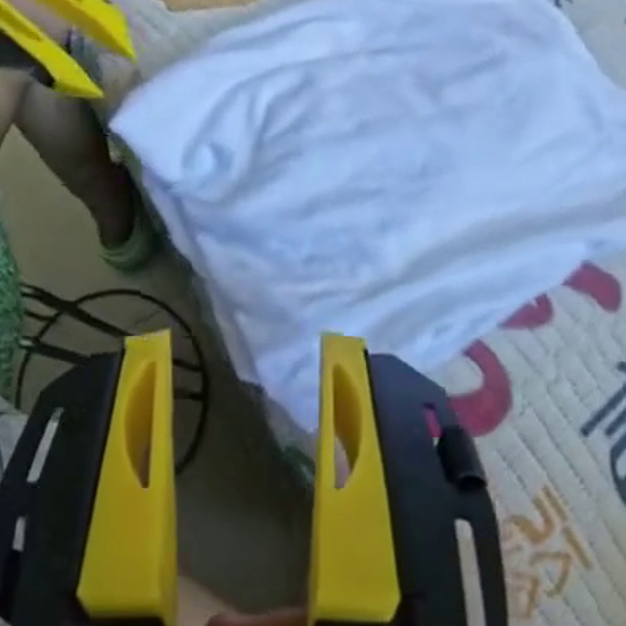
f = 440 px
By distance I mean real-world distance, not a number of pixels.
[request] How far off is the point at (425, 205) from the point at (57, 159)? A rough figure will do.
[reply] 42 centimetres
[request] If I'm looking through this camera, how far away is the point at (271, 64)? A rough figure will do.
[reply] 22 centimetres
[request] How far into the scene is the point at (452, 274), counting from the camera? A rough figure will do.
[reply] 18 centimetres
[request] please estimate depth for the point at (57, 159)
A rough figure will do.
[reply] 43 centimetres
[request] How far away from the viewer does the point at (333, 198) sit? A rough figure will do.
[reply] 19 centimetres
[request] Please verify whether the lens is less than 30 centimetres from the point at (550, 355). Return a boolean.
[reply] true
